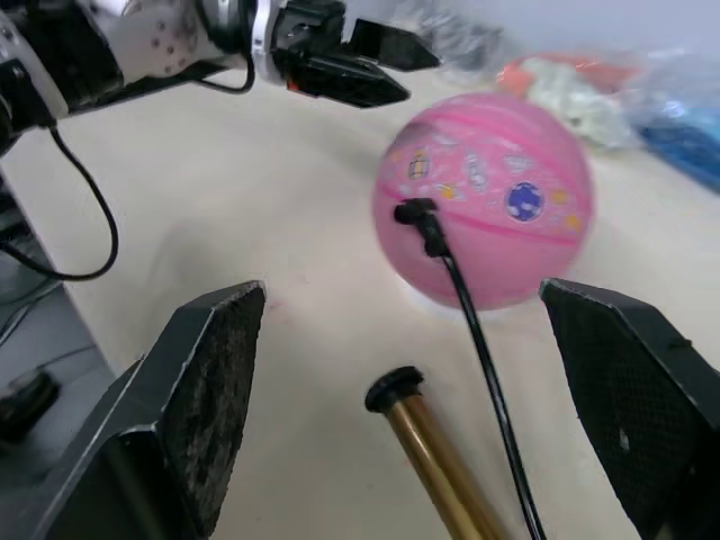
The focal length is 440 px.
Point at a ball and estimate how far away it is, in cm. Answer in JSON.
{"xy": [495, 197], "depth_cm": 27.4}
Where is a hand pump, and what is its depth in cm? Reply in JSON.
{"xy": [433, 450], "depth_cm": 27.1}
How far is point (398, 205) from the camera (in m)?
0.29
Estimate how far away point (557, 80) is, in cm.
60.8
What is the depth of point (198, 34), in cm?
29.8
